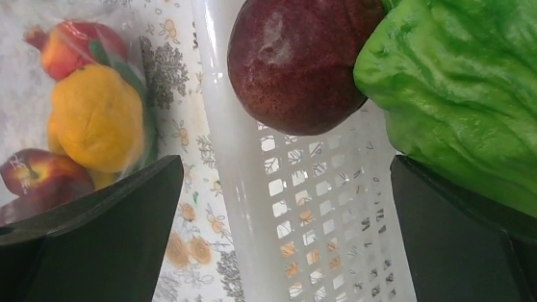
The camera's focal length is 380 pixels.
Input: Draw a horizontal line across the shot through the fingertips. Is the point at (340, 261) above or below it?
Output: Below
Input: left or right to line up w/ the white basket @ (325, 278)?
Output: Right
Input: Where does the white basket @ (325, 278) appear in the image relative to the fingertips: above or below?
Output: Below
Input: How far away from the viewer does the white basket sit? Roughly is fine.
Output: ~0.19 m
